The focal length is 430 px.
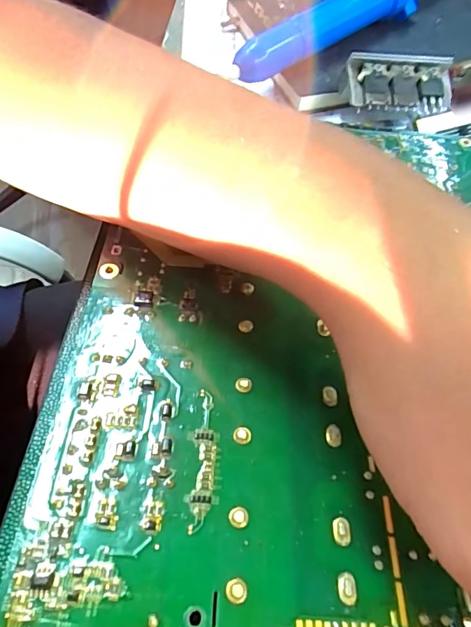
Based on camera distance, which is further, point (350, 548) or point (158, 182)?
point (158, 182)

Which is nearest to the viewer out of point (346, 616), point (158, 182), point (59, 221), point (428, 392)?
point (428, 392)

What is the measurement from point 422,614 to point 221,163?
136 millimetres

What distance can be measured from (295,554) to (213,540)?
23 mm

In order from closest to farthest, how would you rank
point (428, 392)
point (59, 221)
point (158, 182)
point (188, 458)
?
1. point (428, 392)
2. point (188, 458)
3. point (158, 182)
4. point (59, 221)

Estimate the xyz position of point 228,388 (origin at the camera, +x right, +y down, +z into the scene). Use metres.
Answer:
(-0.003, 0.026, 0.147)

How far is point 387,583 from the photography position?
0.118 metres

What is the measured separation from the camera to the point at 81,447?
0.428ft

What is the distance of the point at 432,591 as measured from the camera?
0.384 ft

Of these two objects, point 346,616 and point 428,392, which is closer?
point 428,392

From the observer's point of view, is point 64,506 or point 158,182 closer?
point 64,506

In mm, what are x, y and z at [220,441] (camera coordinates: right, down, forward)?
(-5, 40, 136)

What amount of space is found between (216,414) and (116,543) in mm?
46

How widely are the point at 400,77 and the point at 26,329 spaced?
1.225ft

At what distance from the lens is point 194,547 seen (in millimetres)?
119

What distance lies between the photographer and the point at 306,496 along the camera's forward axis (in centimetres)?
13.0

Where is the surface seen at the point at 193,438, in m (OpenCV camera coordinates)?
(-0.013, 0.040, 0.136)

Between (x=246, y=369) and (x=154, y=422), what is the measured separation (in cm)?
3.6

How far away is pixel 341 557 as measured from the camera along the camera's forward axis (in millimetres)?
121

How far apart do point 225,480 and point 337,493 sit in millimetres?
34

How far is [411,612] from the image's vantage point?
114mm

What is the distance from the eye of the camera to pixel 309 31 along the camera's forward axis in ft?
0.971

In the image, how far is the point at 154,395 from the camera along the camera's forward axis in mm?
143
